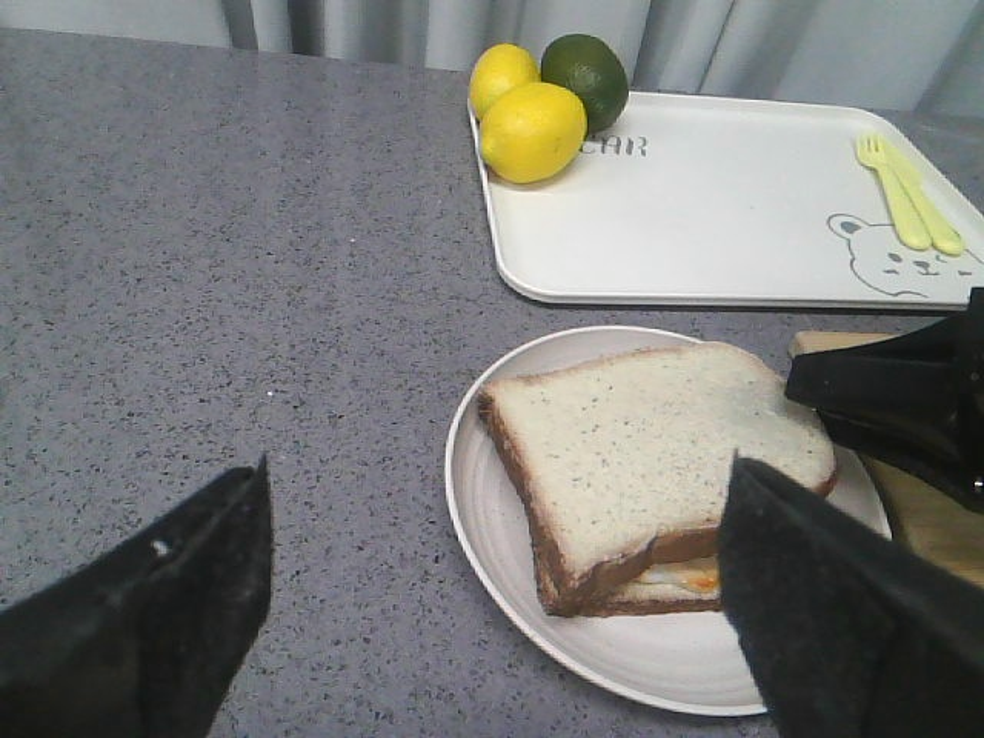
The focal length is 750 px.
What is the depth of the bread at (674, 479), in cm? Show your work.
Real span ≈ 13.6 cm
Opposite edges: (526, 510), (830, 447)
Span in the image = √((830 - 526)² + (510 - 447)²) = 310 px
Distance from the camera = focal length × real span / span in the image = 750 × 13.6 / 310 = 32.9 cm
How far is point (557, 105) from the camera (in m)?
0.510
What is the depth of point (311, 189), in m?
0.504
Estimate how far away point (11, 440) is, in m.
0.337
